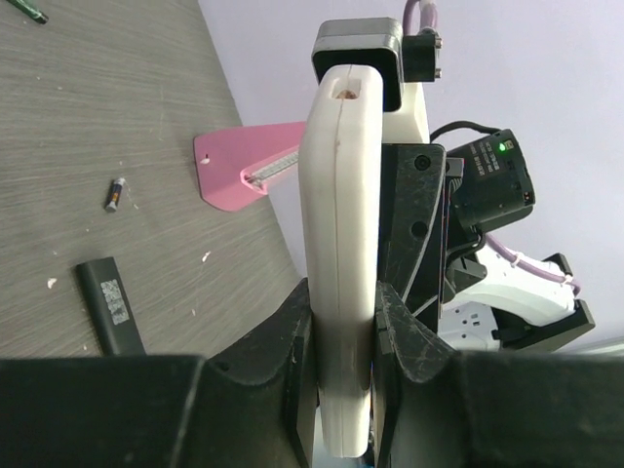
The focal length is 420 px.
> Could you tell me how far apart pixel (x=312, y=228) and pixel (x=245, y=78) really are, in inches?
Roughly 32.4 in.
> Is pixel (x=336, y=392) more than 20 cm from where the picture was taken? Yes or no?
No.
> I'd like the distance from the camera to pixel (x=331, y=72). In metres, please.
Roughly 0.107 m.
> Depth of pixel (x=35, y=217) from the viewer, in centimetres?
Roughly 38.1 cm.
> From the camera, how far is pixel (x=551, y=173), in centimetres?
Roughly 74.0 cm.
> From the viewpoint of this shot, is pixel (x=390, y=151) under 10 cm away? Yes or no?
No.
